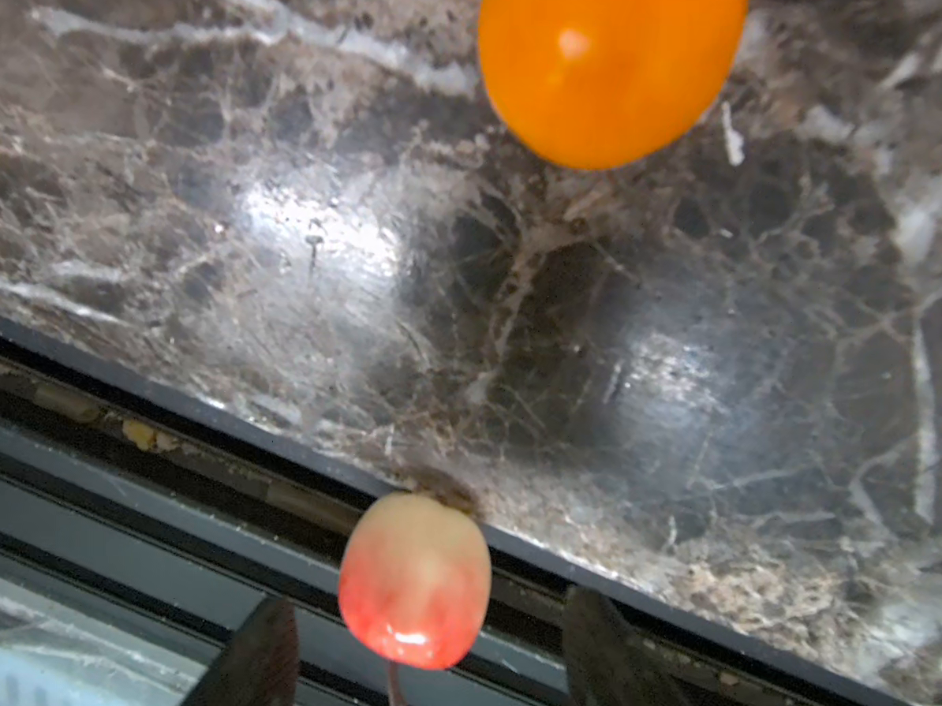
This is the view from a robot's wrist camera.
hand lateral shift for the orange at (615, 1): Right: 0.02 metres.
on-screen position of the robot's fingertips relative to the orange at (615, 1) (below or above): Below.
